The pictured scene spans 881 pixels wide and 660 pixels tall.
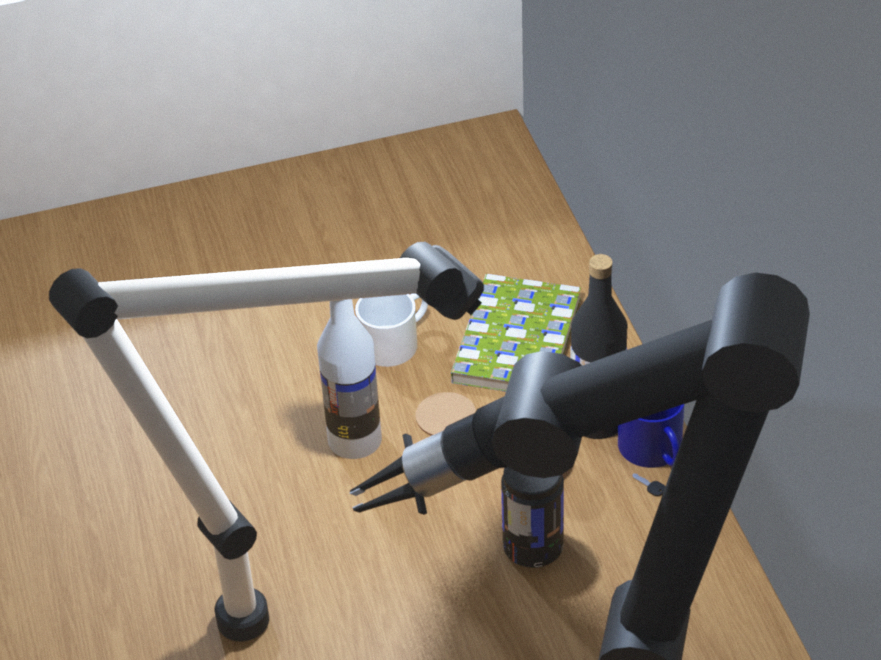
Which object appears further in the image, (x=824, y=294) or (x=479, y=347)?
(x=824, y=294)

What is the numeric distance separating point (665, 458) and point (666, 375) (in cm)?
69.3

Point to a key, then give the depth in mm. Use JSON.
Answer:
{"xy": [651, 486], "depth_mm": 2708}

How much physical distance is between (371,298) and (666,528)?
2.774ft

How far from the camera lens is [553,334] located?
290.2cm

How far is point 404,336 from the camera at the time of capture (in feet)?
9.415

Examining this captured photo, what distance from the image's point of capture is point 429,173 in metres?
3.214

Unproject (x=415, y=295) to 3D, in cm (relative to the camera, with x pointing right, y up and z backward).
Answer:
(-3.7, 5.0, -290.6)

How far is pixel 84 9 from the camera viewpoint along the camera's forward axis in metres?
2.958

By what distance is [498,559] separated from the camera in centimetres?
263.2

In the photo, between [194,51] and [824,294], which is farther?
[824,294]

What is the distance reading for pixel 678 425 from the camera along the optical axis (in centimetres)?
270.1

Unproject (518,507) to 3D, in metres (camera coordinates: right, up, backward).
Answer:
(0.100, -0.226, -2.534)

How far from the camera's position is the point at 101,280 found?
10.039 feet

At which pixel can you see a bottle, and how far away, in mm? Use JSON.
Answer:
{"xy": [349, 384], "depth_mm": 2668}

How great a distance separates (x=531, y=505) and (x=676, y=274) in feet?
5.029

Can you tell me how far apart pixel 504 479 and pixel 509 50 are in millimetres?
954

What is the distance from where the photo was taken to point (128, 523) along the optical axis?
2702mm

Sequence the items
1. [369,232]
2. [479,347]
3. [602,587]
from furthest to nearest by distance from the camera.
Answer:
[369,232]
[479,347]
[602,587]
